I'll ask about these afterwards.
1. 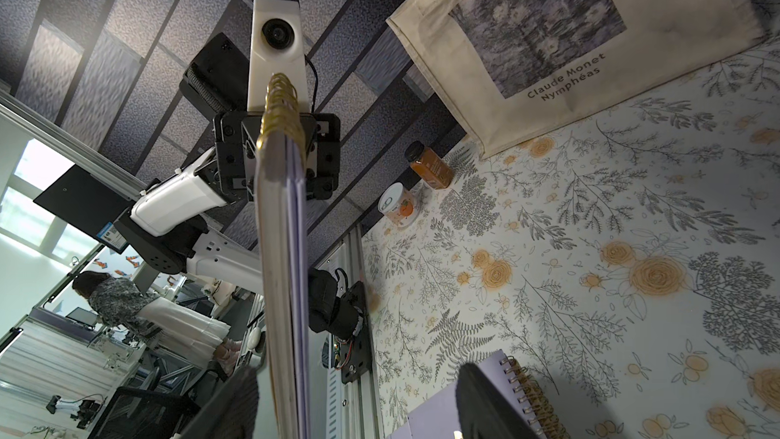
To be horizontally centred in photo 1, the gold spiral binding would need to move left.
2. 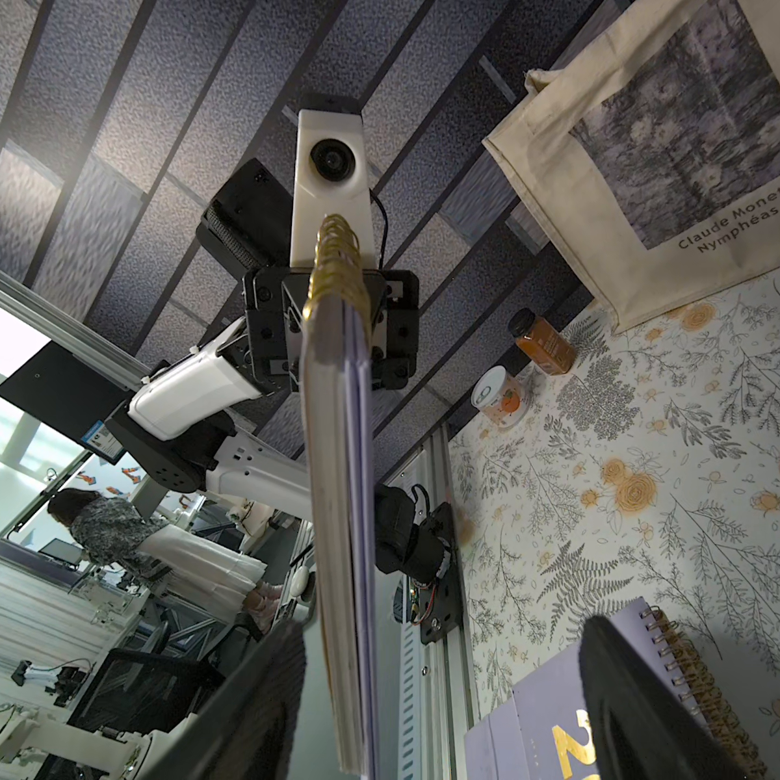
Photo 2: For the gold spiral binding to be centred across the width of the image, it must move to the left.
